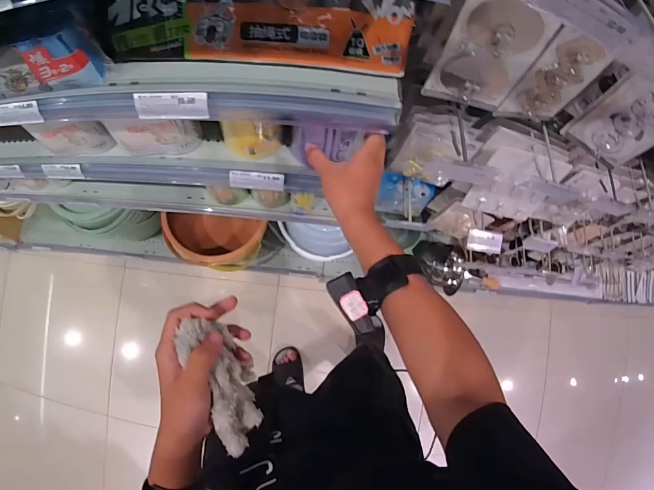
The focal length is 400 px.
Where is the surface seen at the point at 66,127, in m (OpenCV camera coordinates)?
(-0.405, -0.196, 0.510)

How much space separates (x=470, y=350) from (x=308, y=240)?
74.7 centimetres

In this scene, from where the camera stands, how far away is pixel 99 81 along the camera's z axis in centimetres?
39.5

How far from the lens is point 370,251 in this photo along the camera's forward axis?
43.2 centimetres

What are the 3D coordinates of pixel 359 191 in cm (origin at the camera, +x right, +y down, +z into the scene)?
(3.7, -5.9, 43.6)

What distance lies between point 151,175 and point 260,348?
2.883 feet

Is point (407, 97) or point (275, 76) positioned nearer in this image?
point (275, 76)

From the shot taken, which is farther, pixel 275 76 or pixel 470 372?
pixel 275 76

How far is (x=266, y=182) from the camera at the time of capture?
641 mm

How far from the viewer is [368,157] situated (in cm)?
45.8

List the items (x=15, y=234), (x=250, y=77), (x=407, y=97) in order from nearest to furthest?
(x=250, y=77)
(x=407, y=97)
(x=15, y=234)

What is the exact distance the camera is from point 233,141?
605 millimetres

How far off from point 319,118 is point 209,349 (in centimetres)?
36.1

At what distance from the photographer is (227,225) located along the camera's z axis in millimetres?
1302

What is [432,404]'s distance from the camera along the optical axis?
34.8 centimetres

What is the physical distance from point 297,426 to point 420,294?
253mm

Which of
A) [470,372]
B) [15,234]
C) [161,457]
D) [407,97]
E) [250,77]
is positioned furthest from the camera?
[15,234]

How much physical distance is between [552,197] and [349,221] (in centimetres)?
44.5

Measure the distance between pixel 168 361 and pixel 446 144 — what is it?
1.575ft

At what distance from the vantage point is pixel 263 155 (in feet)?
2.069

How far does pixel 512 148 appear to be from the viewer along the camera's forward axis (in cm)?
54.7

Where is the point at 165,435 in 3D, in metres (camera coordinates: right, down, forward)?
(-0.139, 0.174, 0.305)
